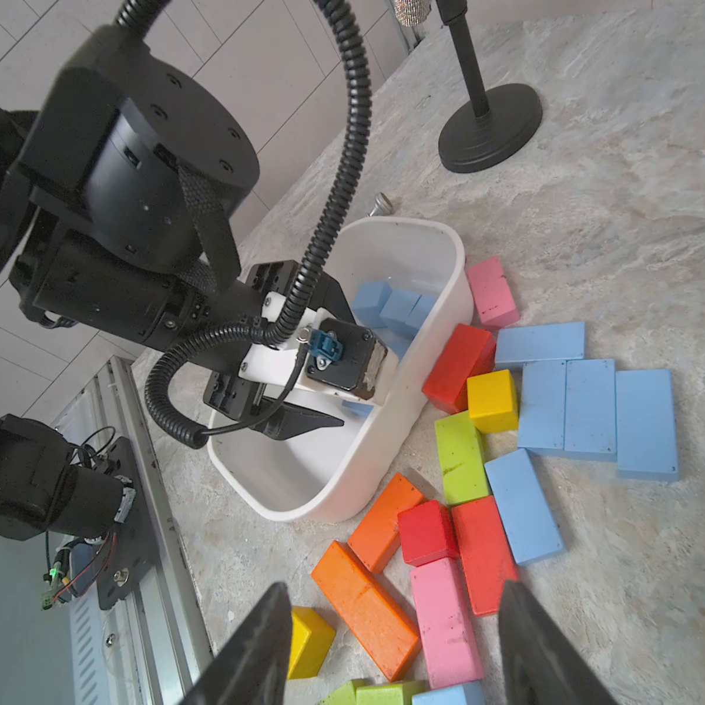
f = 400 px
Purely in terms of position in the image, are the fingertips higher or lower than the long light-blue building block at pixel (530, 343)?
lower
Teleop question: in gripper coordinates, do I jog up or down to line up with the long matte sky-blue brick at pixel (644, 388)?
down
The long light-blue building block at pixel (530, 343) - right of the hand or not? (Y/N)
Y
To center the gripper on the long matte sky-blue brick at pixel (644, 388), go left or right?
right
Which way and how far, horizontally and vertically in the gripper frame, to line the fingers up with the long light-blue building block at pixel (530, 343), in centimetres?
right by 9.9, then down by 2.4
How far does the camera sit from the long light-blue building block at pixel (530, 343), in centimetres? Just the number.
29.2
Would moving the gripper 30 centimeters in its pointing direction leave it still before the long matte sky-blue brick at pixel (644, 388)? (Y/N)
N
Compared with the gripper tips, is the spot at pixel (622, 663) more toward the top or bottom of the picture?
bottom
